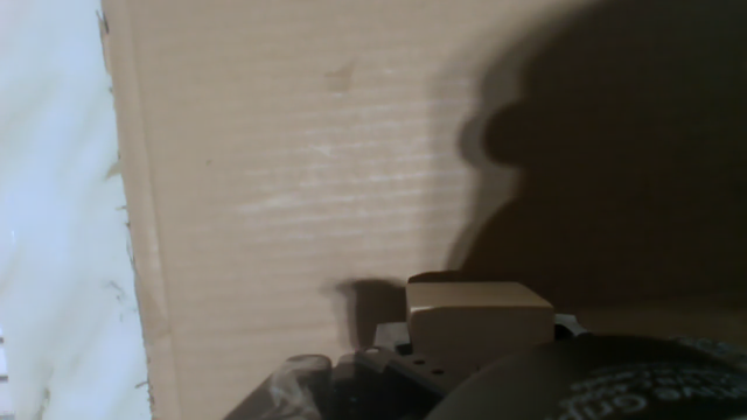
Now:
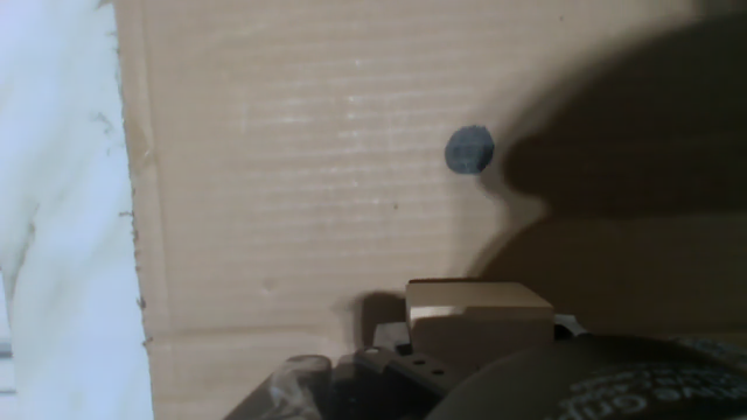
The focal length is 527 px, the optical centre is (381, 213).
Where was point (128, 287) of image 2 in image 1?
out of view
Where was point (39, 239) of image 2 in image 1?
out of view
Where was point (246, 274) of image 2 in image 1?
out of view
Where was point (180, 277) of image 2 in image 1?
out of view
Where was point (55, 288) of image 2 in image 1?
out of view
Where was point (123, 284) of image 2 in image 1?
out of view
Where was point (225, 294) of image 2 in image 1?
out of view
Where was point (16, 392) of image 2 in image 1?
out of view
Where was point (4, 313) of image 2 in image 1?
out of view
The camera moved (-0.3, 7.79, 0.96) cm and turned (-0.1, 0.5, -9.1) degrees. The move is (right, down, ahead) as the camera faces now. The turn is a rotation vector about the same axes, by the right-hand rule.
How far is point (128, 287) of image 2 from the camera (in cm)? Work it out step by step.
Match in image 1: out of view, so can't triangulate
Estimated depth: about 25.4 cm
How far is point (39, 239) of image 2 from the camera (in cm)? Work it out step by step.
Match in image 1: out of view, so can't triangulate
Estimated depth: about 25.6 cm
